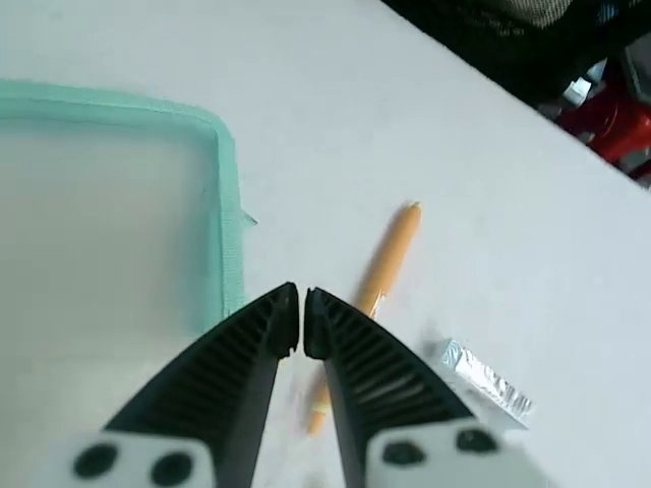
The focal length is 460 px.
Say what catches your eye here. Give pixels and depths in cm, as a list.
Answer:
- silvery eraser (487, 379): 31.6 cm
- orange pen (392, 255): 32.5 cm

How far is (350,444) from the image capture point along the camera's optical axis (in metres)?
0.087

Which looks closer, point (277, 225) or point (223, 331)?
point (223, 331)

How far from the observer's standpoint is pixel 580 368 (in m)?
0.363

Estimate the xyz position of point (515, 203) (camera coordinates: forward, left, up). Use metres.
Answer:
(0.395, -0.154, 0.035)

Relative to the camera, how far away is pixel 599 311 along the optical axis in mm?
395

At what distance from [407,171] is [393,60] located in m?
0.112

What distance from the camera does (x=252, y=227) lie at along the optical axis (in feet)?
0.961

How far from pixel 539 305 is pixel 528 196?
0.099 metres

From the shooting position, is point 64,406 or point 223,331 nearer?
point 223,331

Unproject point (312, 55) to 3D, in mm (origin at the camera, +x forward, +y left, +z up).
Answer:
(365, 18, 150)

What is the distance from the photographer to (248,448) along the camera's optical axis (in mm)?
93

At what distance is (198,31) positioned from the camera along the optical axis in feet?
1.082

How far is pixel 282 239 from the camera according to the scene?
0.300 meters

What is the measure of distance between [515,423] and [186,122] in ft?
0.982

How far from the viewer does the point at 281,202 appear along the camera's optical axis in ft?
1.007

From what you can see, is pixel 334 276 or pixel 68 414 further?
pixel 334 276

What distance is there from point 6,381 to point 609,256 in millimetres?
461
